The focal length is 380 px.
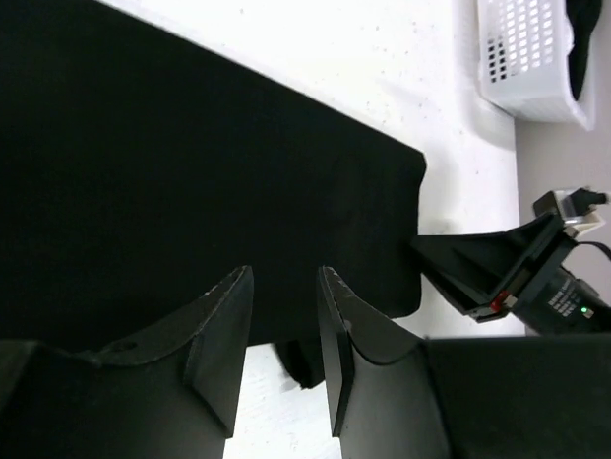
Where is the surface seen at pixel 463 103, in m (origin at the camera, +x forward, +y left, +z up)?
(0.495, -0.203, 0.160)

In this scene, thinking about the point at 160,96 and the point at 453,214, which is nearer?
the point at 160,96

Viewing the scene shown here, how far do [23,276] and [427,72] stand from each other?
41.8 cm

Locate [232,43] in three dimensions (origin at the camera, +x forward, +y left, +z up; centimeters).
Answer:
(23.7, 4.5, 11.5)

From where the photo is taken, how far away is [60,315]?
160 millimetres

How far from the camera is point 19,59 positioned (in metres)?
0.155

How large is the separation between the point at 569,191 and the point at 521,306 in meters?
0.135

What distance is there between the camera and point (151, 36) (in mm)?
194

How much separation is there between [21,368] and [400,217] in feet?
1.157

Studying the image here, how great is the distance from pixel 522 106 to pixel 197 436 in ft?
2.015

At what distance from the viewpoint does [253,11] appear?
0.818 ft

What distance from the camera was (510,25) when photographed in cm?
49.9

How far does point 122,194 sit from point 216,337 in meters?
0.120

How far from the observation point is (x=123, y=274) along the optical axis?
179 millimetres

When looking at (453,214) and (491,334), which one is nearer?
(453,214)

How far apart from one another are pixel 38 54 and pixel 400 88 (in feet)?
1.021

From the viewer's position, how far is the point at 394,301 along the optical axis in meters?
0.348

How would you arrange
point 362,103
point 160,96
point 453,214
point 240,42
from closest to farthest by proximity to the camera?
point 160,96
point 240,42
point 362,103
point 453,214

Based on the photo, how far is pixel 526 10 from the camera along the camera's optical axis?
48.2cm

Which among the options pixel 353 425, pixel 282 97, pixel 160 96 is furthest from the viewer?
pixel 282 97

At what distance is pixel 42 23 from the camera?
16.1 centimetres

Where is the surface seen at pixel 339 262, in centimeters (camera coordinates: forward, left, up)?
(29.9, -2.7, -2.6)
